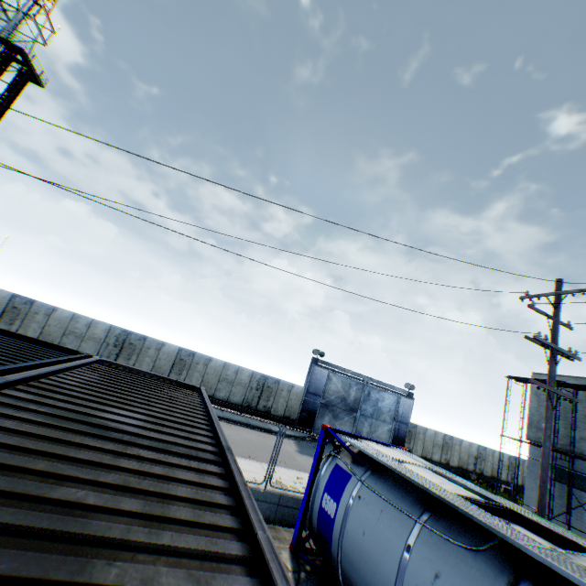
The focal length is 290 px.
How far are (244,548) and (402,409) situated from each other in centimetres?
3041

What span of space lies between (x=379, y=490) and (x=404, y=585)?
57.5 inches

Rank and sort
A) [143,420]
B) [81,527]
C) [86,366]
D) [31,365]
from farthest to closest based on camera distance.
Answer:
[86,366], [31,365], [143,420], [81,527]

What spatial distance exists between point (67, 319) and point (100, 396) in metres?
20.6

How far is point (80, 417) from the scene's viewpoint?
3070 millimetres

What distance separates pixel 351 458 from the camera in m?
7.09

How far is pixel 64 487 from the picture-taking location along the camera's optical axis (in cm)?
183

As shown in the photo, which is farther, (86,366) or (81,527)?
(86,366)

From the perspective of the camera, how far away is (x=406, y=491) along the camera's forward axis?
5.46m

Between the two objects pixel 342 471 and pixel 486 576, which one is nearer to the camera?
pixel 486 576

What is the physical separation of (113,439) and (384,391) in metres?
28.6

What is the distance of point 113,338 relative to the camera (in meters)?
21.0

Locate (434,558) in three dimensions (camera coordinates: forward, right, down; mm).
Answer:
(4277, 2065, 3883)

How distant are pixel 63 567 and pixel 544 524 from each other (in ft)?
23.0

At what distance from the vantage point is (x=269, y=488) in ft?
34.8

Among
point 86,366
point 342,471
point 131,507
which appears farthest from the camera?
point 342,471

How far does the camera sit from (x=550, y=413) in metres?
9.08

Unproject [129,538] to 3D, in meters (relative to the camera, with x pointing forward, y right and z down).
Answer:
(1.58, -0.88, 1.33)

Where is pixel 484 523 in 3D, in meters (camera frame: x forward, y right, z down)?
(3.89, 2.54, 3.05)

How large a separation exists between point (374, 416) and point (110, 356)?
2268 cm

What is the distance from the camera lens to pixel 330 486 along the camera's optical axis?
6879 millimetres

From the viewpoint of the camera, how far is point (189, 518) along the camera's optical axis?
1.94 metres
